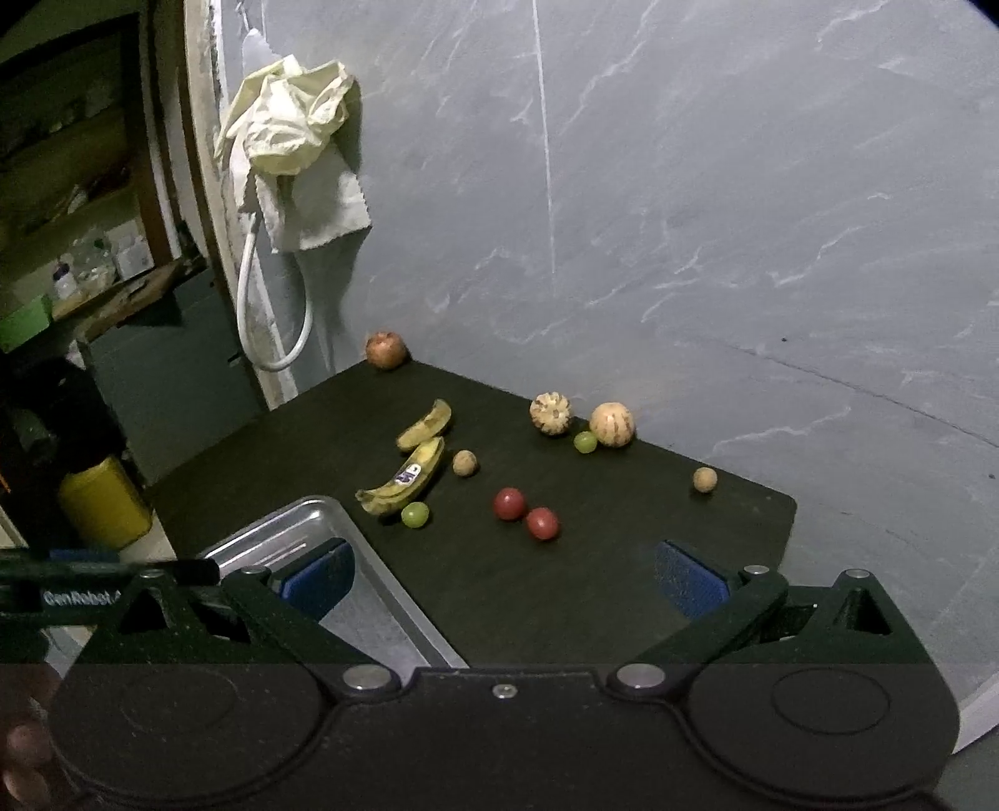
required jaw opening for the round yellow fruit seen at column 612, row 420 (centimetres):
5
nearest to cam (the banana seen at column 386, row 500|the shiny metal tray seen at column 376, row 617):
shiny metal tray
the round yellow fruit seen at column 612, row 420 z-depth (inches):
21
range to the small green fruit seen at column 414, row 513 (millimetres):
454
